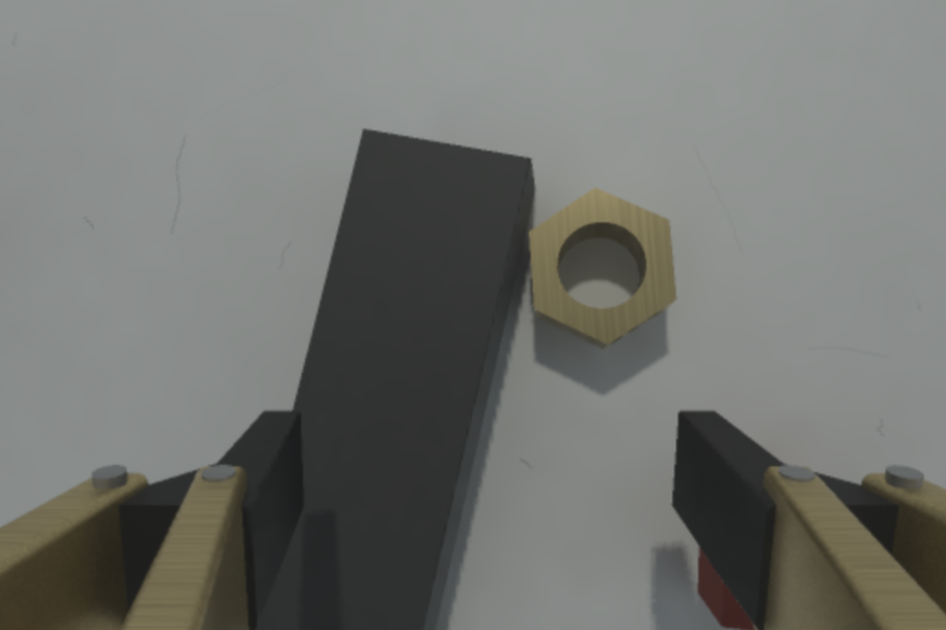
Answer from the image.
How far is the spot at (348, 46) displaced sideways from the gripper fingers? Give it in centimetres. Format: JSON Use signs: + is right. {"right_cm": -3.4}
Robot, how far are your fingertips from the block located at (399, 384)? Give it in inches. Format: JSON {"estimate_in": 1.4}
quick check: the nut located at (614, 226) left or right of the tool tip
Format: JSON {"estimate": "right"}
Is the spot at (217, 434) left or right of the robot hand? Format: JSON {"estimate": "left"}
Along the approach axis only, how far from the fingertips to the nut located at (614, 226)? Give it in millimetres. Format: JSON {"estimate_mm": 45}
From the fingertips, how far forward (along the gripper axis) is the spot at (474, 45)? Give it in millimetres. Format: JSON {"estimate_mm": 82}
